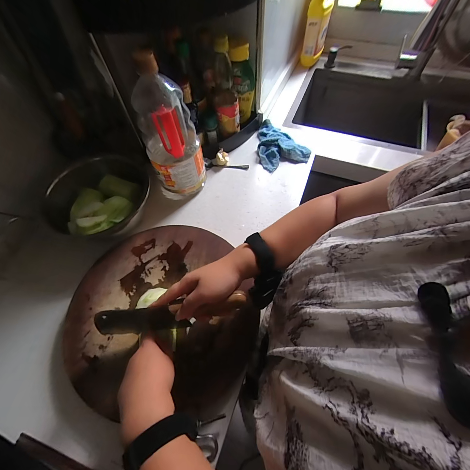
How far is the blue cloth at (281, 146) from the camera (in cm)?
66.5
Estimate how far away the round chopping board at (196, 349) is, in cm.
43.9
